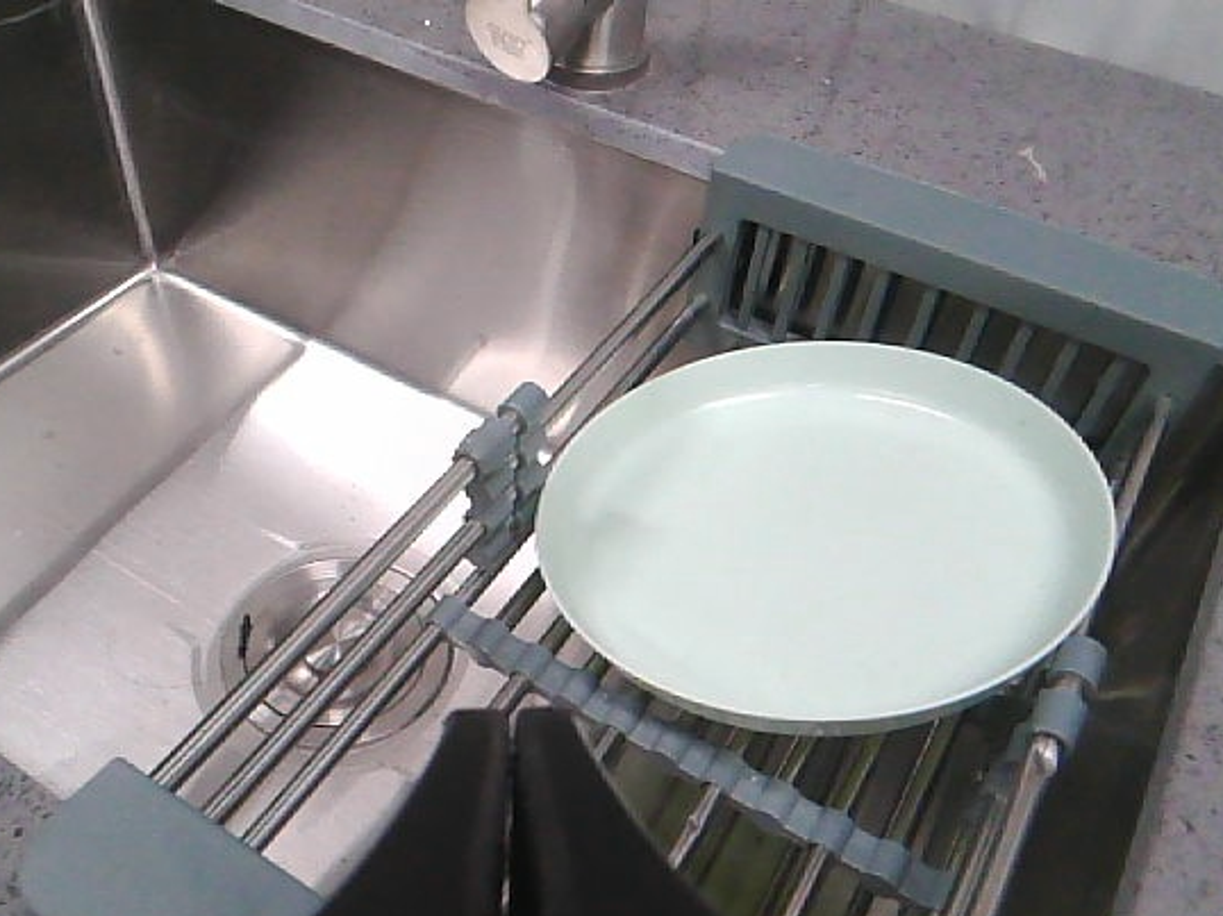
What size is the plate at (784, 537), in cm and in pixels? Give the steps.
True size: about 18.1 cm
Edge pixels: (537, 537), (1115, 537)
Size in pixels = 1115 - 537 = 578 px
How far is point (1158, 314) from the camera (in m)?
0.40
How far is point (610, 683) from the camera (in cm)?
38.8
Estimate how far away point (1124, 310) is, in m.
0.40
